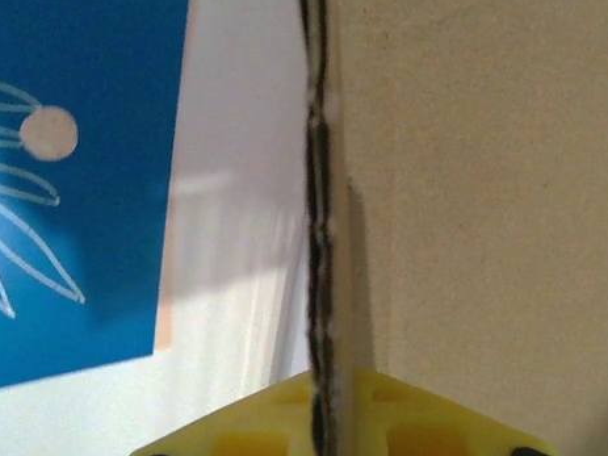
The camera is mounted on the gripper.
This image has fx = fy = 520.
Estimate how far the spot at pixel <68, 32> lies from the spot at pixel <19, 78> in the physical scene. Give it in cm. 4.3 centimetres
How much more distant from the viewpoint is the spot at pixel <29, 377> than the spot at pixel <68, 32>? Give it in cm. 6.6 centimetres
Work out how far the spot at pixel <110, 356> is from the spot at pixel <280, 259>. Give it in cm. 17.1 centimetres
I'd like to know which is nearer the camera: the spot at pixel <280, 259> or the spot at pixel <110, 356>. the spot at pixel <110, 356>
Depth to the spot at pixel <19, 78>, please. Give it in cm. 33.1 centimetres
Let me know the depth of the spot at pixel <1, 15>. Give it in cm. 31.4 centimetres
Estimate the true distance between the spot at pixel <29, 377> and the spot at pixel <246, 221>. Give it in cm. 20.6 centimetres
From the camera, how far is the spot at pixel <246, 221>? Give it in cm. 47.1 centimetres
